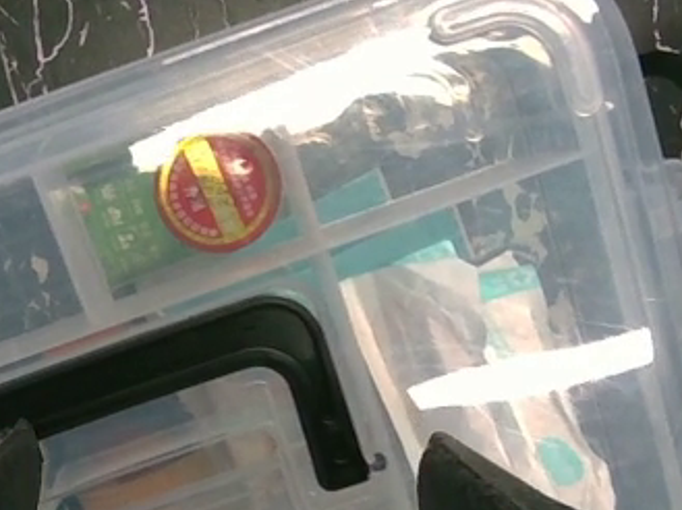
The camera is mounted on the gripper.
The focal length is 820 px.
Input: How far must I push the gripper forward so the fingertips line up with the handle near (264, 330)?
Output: The handle near (264, 330): 1.5 centimetres.
